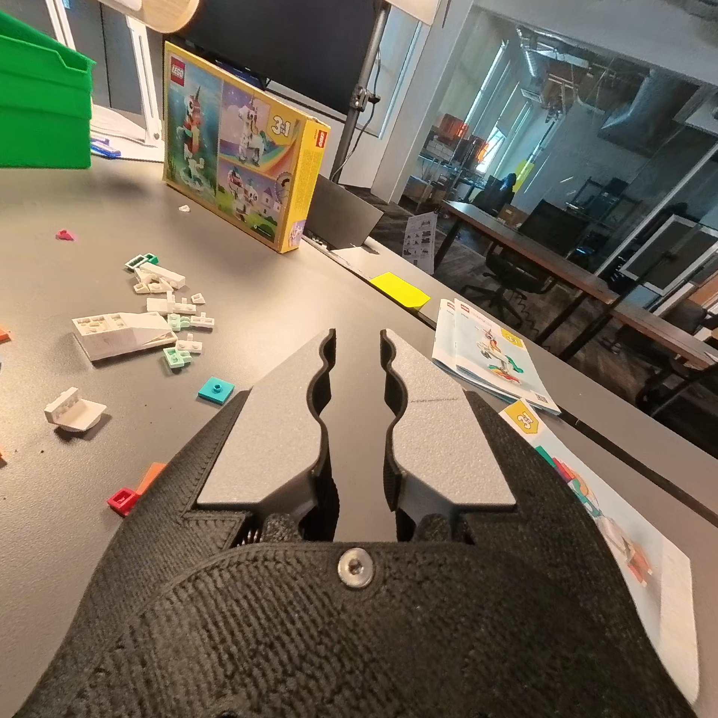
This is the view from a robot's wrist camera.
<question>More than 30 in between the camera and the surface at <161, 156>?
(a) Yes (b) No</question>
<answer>b</answer>
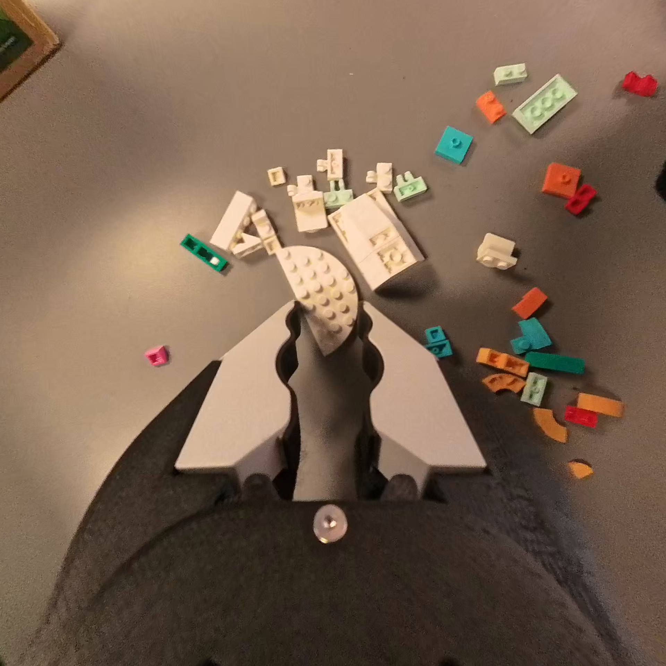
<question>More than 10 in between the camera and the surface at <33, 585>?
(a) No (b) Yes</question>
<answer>a</answer>
